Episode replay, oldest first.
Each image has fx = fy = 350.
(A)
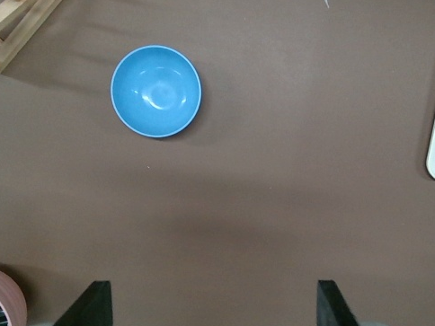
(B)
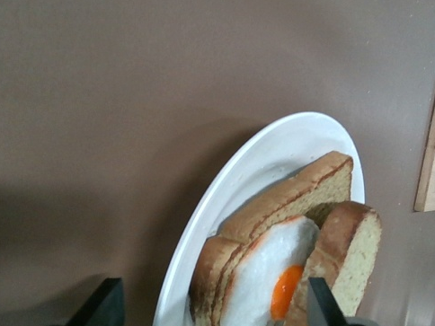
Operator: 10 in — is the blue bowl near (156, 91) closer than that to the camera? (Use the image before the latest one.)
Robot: No.
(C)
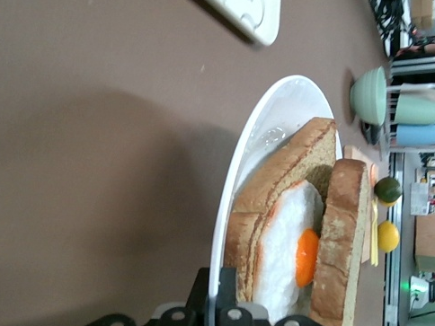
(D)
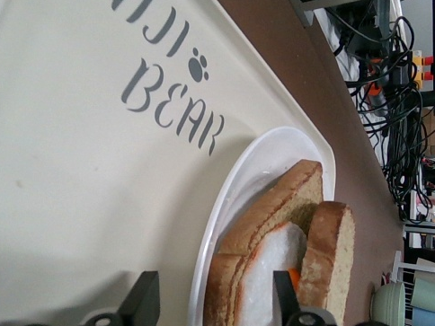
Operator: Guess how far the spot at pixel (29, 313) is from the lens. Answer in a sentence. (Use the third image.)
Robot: The camera is separated from the spot at pixel (29, 313) by 6.5 in.
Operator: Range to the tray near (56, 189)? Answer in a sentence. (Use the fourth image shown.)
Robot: The camera is separated from the tray near (56, 189) by 5.3 in.
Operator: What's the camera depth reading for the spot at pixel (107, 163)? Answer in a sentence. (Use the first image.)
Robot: The depth of the spot at pixel (107, 163) is 23.4 in.
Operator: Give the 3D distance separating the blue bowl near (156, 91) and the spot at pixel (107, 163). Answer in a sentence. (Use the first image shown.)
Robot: distance from the blue bowl near (156, 91) to the spot at pixel (107, 163) is roughly 5.8 in
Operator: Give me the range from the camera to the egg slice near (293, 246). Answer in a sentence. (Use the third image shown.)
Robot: The z-distance from the camera to the egg slice near (293, 246) is 7.8 in.
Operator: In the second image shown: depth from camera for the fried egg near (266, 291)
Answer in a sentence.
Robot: The distance between the camera and the fried egg near (266, 291) comes out to 8.2 in.
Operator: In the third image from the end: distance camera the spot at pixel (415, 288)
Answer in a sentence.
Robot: The range from the camera to the spot at pixel (415, 288) is 27.7 in.
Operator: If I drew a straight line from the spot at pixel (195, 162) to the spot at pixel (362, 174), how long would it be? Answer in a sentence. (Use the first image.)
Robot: The direct distance between the spot at pixel (195, 162) and the spot at pixel (362, 174) works out to 11.0 in.
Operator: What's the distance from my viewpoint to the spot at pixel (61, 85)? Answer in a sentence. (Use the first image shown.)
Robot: The spot at pixel (61, 85) is at a depth of 22.8 in.
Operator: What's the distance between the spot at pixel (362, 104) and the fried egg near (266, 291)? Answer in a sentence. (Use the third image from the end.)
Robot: The distance of the spot at pixel (362, 104) from the fried egg near (266, 291) is about 9.0 in.
